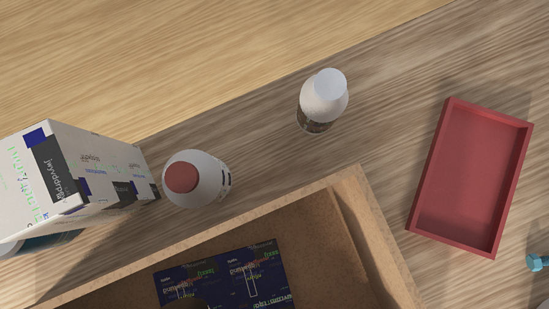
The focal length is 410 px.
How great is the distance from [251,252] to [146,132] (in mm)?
983

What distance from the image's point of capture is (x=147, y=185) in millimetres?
487

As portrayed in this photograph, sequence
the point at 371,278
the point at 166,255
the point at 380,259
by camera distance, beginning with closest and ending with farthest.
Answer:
the point at 166,255
the point at 380,259
the point at 371,278

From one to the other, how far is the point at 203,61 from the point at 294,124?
37.43 inches

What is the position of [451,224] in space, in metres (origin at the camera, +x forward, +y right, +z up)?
(0.512, 0.222, -0.087)

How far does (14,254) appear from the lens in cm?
40.2

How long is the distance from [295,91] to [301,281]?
0.788 feet

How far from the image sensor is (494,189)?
1.689 ft

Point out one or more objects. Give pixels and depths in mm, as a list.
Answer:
- bottle (321, 101): 380 mm
- box (68, 180): 314 mm
- tray (470, 177): 516 mm

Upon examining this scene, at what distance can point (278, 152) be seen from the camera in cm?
52.5

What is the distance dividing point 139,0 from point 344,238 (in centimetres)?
124.2

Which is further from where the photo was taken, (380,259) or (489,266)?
(489,266)

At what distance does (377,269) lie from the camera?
391 mm

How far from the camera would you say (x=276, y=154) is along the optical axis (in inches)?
20.67

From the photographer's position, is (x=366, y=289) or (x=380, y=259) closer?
(x=380, y=259)

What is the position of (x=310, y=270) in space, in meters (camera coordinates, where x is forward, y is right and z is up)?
(0.509, 0.045, -0.144)

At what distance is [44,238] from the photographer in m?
0.438

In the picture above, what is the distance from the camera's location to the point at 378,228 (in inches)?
11.79
